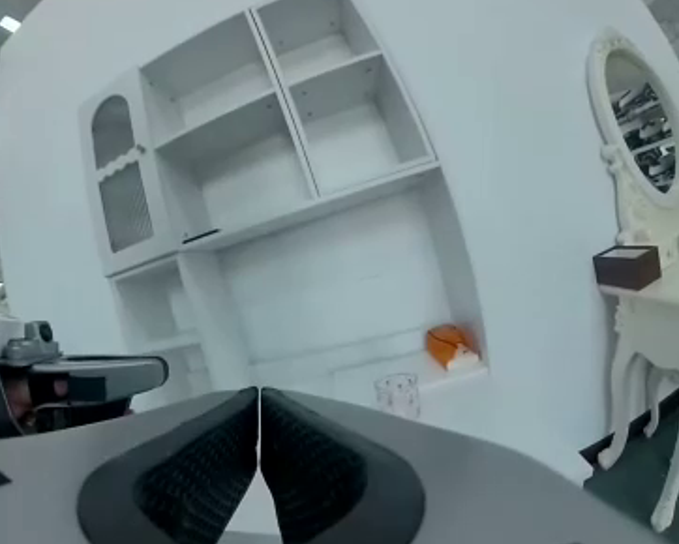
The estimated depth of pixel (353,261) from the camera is 35.7 inches.
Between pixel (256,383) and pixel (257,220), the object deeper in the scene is pixel (256,383).
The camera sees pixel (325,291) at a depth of 36.1 inches.
